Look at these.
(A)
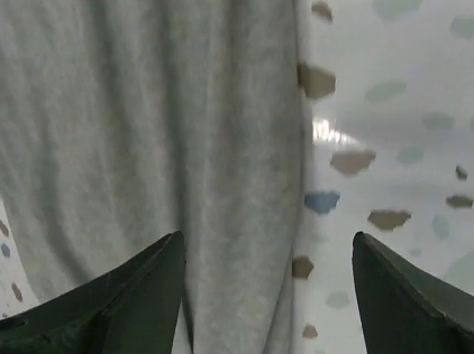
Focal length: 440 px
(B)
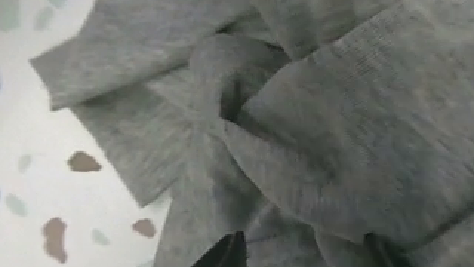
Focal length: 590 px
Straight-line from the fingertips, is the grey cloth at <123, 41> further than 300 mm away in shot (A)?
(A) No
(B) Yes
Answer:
(A) No
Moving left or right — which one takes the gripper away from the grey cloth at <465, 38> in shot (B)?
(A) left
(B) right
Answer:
(A) left
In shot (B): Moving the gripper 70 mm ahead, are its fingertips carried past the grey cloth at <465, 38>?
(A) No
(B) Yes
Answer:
(B) Yes
